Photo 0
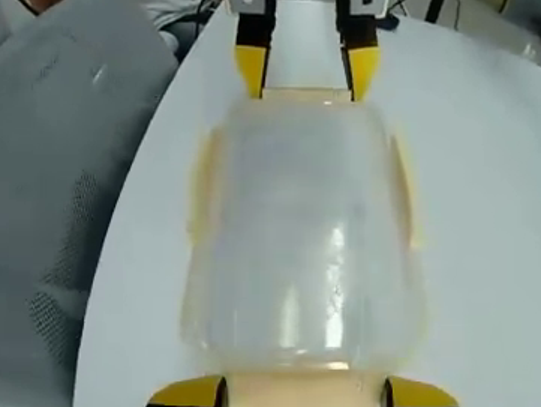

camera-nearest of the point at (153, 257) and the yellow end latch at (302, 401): The yellow end latch at (302, 401).
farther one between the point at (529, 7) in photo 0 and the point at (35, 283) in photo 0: The point at (529, 7) in photo 0.
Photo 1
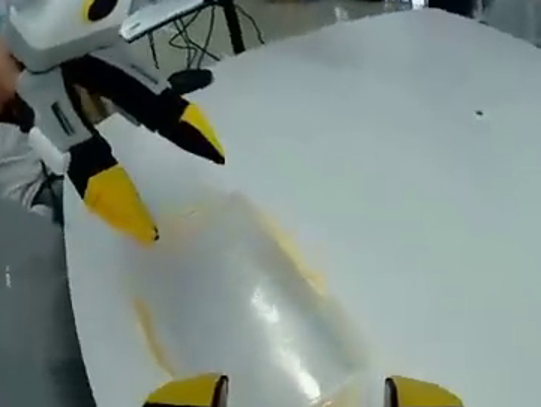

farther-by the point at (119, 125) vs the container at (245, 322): 11.8 inches.
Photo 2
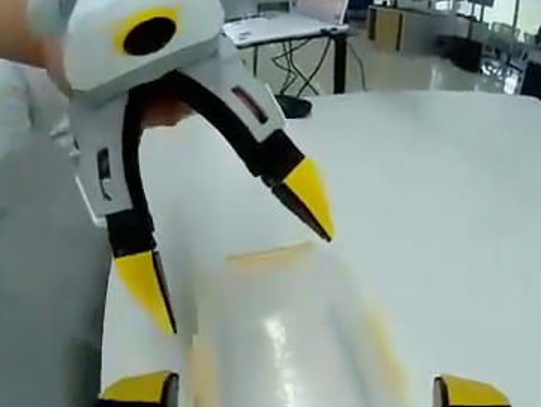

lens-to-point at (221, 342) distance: 9.7 inches.
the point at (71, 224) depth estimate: 12.6 inches.
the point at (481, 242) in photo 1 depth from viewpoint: 9.8 inches.
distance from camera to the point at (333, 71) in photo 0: 15.3 inches.
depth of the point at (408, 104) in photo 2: 24.5 inches.
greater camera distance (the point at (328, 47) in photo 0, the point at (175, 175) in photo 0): The point at (328, 47) in photo 0.
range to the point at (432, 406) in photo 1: 2.9 inches.
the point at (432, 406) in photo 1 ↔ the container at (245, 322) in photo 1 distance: 7.5 inches.
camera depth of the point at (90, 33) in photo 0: 10.6 inches.
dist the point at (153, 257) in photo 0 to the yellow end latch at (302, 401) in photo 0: 7.0 inches.
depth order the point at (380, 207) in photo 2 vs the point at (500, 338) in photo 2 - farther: The point at (380, 207) in photo 2.
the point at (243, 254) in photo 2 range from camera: 12.7 inches.
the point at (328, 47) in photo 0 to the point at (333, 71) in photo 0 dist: 2.8 inches.
